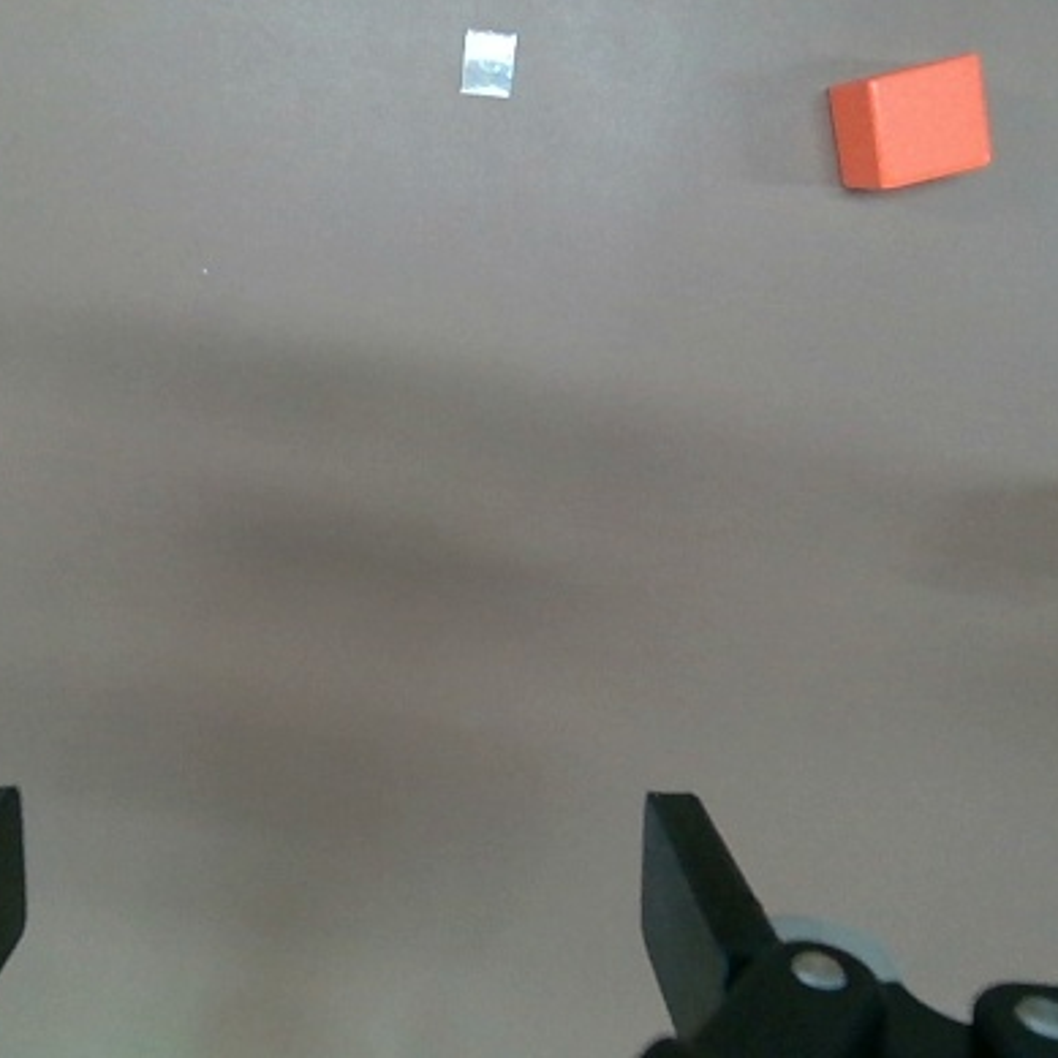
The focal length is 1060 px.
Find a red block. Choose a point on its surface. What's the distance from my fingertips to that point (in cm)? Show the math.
Where the fingertips would meet: pixel (336, 815), depth ≈ 16.4 cm
Red block: pixel (912, 126), depth ≈ 45.9 cm
Forward = object depth - fingertip depth = 45.9 - 16.4 = 29.5 cm
Right of the fingertips ≈ 23.3 cm
Down from the fingertips ≈ -19.0 cm
Distance = √(forward² + right² + down²) = √(29.5² + 23.3² + (-19.0)²) = 42.1 cm
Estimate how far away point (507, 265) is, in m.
0.527
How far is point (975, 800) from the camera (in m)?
0.591
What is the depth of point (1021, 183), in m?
0.512
